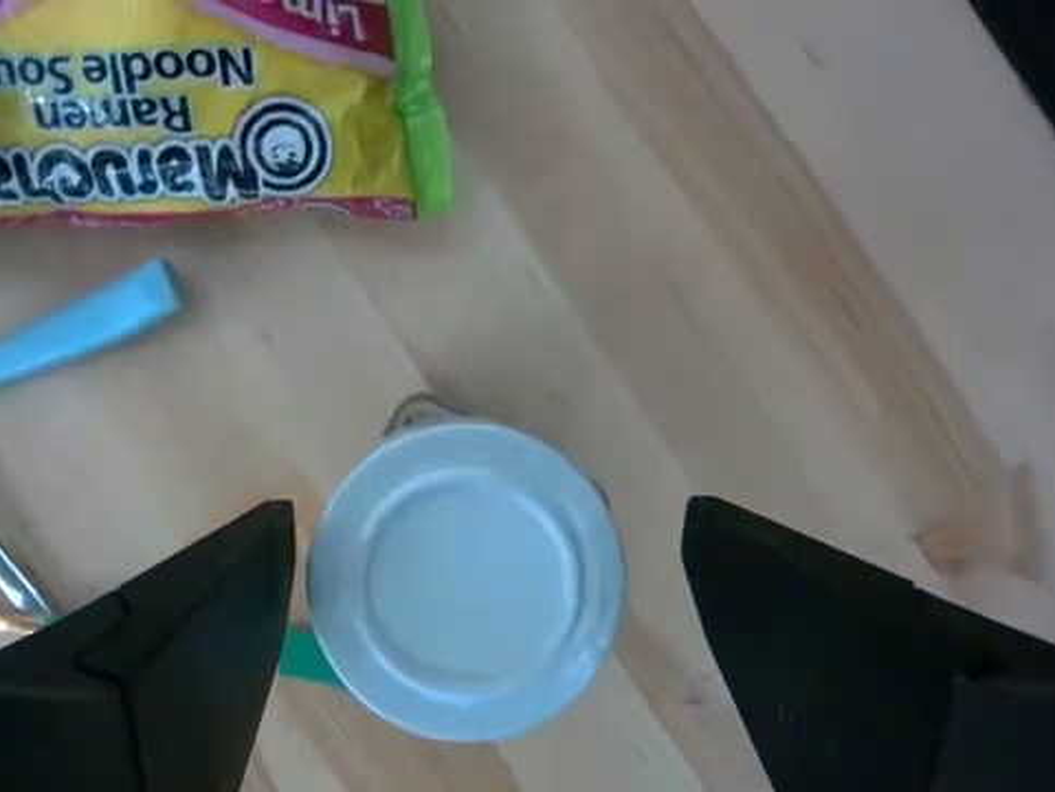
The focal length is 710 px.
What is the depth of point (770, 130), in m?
0.201
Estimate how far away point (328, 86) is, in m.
0.166
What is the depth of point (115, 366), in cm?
20.3
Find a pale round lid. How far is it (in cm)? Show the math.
Position in the image: (467, 568)
Opposite edges: (354, 694), (577, 471)
Apparent size = sqrt((577 - 354)^2 + (694 - 471)^2) = 315 px
True size: about 4.3 cm
Distance = focal length * true size / apparent size = 710 * 4.3 / 315 = 9.7 cm
